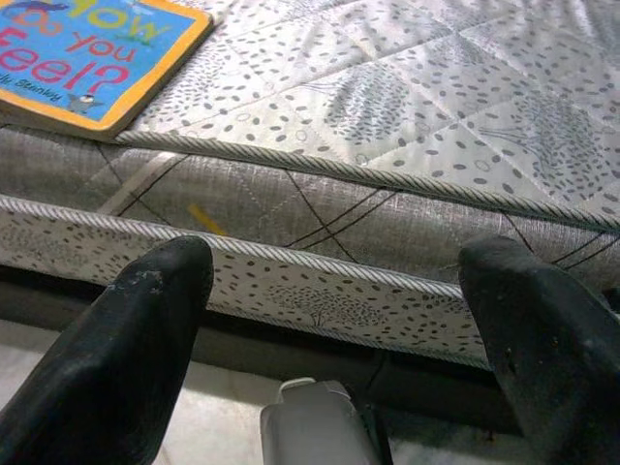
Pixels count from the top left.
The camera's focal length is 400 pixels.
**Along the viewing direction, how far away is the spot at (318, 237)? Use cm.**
27.7 centimeters

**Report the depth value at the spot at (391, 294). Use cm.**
29.6 centimeters

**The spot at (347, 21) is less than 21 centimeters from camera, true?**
nope

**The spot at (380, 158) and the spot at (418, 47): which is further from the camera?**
the spot at (418, 47)

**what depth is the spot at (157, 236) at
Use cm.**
29.9 centimeters

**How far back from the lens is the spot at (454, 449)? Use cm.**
52.4 centimeters

